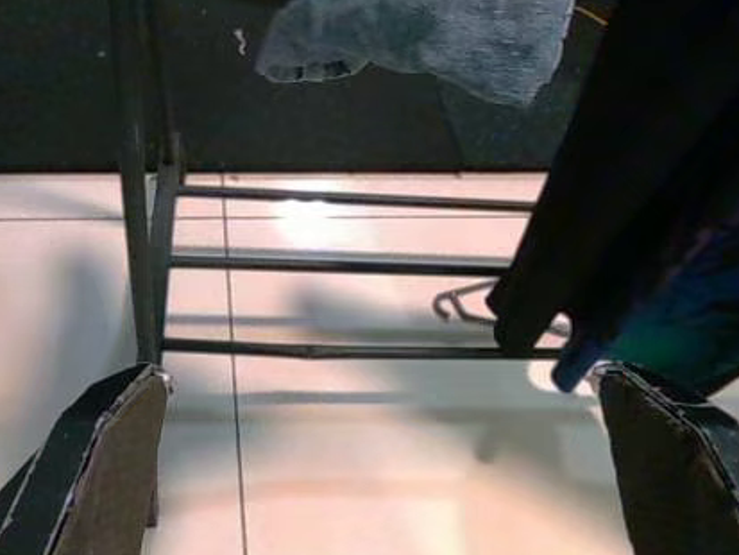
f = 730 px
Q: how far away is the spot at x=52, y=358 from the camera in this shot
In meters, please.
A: About 0.883 meters
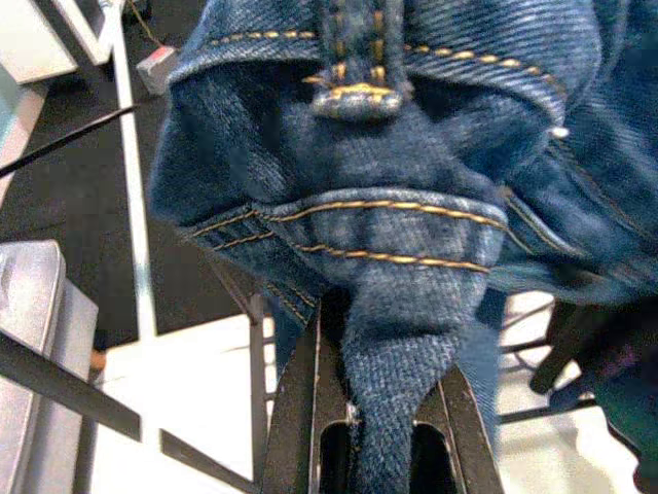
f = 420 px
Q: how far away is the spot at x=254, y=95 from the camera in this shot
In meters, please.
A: About 0.076 meters
